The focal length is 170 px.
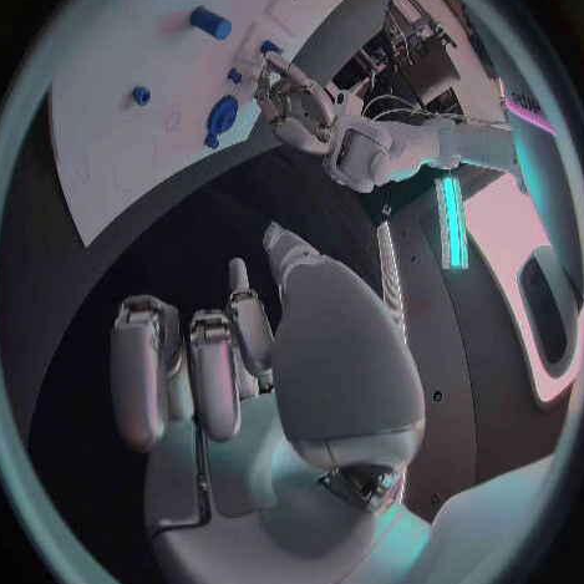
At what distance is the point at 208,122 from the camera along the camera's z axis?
0.198 m

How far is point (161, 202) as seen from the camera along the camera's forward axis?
0.245 metres

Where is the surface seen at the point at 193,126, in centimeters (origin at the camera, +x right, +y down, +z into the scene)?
(-14.4, -19.8, 17.7)

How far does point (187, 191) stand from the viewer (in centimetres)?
31.0

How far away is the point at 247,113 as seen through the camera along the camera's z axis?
274mm

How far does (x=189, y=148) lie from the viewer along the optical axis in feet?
0.684

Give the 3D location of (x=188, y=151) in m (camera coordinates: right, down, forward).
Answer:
(-0.170, -0.188, 0.210)

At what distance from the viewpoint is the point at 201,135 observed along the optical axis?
0.207 m

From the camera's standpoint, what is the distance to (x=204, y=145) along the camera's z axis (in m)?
0.236

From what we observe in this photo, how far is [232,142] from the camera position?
0.319 meters

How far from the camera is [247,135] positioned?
13.77 inches
